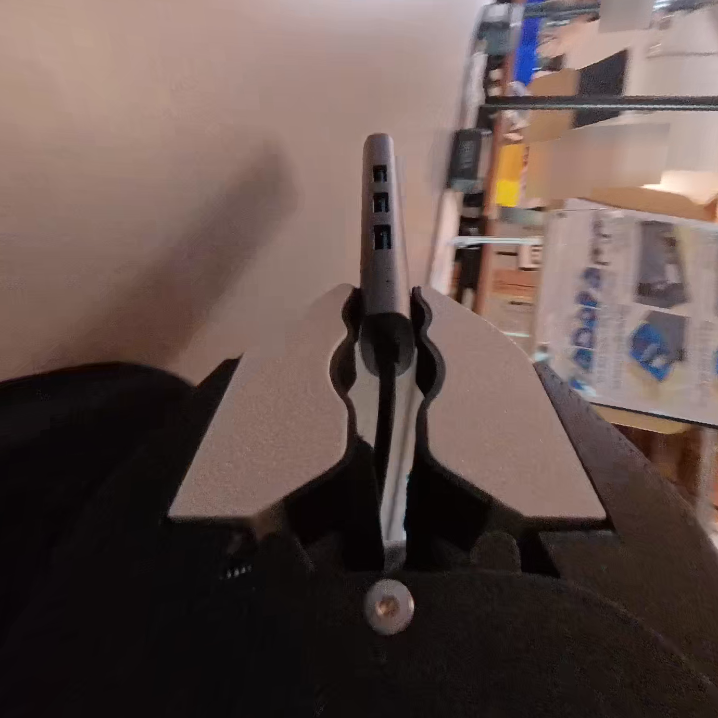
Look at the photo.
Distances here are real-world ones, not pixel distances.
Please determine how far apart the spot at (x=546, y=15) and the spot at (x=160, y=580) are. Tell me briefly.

Straight line: 40.8 in.

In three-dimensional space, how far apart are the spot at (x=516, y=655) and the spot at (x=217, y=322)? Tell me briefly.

Just about 5.2 in.

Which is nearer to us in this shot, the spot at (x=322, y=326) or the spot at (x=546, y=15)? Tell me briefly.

The spot at (x=322, y=326), by the look of it.

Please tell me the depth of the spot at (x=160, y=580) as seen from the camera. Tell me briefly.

It's roughly 2.4 in from the lens.

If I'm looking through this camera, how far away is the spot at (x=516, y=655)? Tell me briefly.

Estimated at 1.9 in.

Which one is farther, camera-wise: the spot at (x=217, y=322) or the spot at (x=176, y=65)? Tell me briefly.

It would be the spot at (x=217, y=322).

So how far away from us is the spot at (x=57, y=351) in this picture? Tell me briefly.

Close to 4.0 in.

